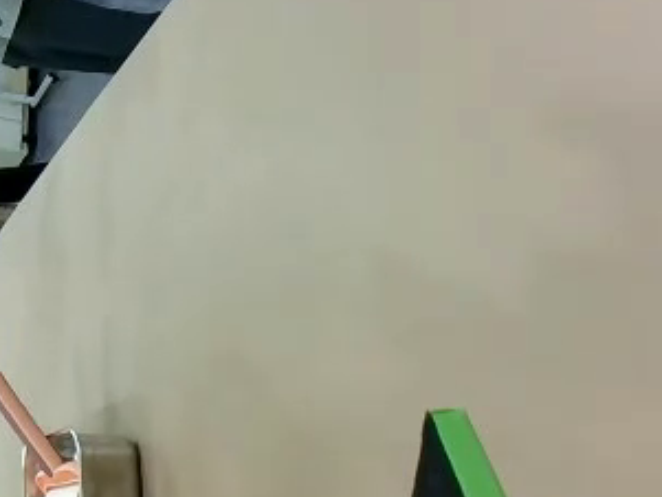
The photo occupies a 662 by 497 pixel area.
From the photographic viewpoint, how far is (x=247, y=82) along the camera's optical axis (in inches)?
20.98

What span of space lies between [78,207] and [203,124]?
299 mm

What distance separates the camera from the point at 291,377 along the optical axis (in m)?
0.459

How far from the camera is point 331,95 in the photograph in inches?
17.79

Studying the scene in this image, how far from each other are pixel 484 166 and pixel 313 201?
13.3 centimetres

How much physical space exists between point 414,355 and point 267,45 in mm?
246

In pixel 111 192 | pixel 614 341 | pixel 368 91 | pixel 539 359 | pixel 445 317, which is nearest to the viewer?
pixel 614 341

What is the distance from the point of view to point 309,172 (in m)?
0.464

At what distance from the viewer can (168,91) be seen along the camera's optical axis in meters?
0.645

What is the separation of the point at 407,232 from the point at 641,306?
0.137 m

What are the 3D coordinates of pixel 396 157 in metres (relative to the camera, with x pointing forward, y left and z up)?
(0.401, -0.034, 0.046)

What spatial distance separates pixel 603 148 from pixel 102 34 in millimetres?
2436

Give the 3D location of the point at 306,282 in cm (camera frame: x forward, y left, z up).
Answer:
(45.4, 1.4, -1.9)

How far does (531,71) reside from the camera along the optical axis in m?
0.330

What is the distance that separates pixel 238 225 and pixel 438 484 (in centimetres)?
41.4

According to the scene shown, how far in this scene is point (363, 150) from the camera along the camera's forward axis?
423mm

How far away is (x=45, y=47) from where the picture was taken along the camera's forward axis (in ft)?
7.791

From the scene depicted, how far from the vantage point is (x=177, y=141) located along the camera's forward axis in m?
0.619

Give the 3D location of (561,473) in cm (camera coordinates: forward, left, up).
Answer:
(29.8, -9.3, -8.8)

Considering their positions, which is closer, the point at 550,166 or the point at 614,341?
the point at 614,341

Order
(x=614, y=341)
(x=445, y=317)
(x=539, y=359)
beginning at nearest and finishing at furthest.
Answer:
(x=614, y=341)
(x=539, y=359)
(x=445, y=317)

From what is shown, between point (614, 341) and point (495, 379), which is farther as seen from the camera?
point (495, 379)

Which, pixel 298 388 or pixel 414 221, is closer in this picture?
pixel 414 221
